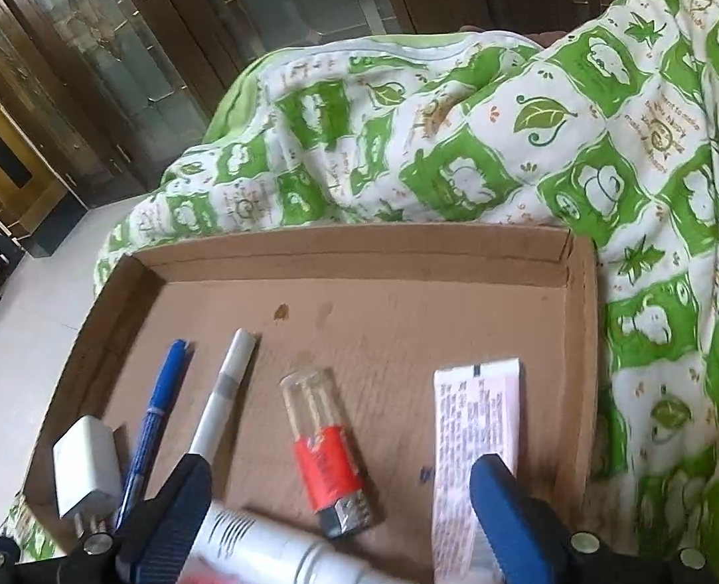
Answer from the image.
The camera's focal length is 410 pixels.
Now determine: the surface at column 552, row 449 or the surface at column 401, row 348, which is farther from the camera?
surface at column 401, row 348
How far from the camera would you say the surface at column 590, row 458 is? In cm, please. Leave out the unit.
10.8
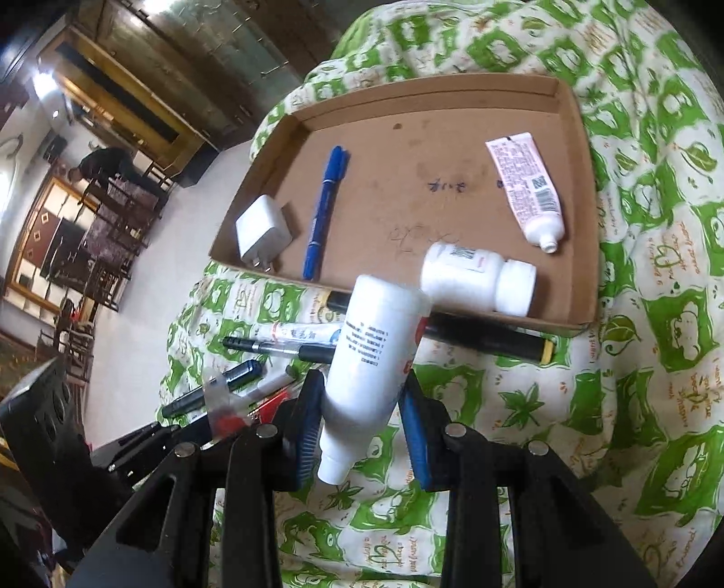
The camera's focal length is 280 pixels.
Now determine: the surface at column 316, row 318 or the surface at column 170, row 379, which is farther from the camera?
surface at column 170, row 379
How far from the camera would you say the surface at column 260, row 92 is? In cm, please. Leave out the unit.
129.7
